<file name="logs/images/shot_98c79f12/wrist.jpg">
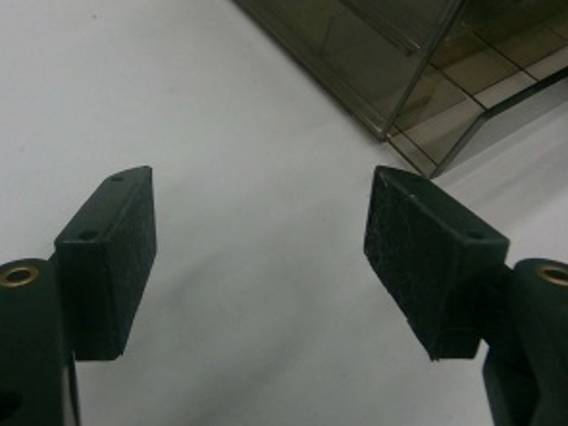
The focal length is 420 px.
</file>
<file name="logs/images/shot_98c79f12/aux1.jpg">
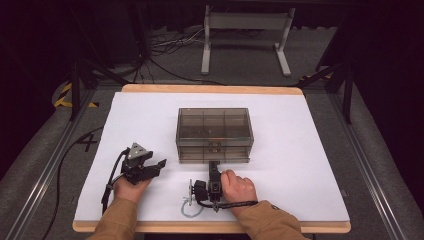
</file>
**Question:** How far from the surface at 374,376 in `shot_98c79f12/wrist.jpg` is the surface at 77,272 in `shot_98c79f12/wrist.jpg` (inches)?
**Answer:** 3.2in.

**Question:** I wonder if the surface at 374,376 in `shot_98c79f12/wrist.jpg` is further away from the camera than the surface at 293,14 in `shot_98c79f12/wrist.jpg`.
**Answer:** No.

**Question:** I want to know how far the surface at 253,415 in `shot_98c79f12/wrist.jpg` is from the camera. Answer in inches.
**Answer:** 4.0in.

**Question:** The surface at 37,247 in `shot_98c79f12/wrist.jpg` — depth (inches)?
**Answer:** 4.4in.

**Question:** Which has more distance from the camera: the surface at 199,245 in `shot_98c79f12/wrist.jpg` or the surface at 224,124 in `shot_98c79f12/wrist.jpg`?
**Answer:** The surface at 224,124 in `shot_98c79f12/wrist.jpg`.

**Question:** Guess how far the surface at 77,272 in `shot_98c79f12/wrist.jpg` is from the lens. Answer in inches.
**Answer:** 2.6in.

